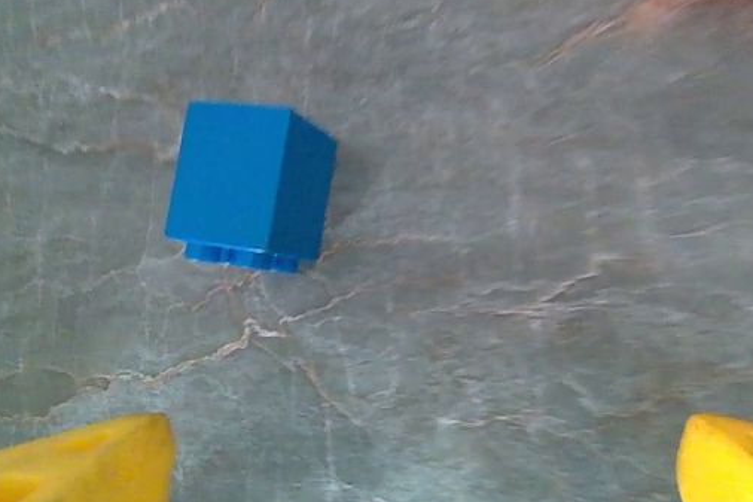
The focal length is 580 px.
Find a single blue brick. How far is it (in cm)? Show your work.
Location: (252, 188)
Opposite edges: (238, 265), (265, 105)
Size in pixels = √((265 - 238)² + (265 - 105)²) = 162 px
Real size ≈ 4.3 cm
Distance from the camera = focal length × real size / size in pixels = 580 × 4.3 / 162 = 15.4 cm
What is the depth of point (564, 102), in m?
0.166
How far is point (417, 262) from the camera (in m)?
0.170
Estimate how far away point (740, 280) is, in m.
0.149
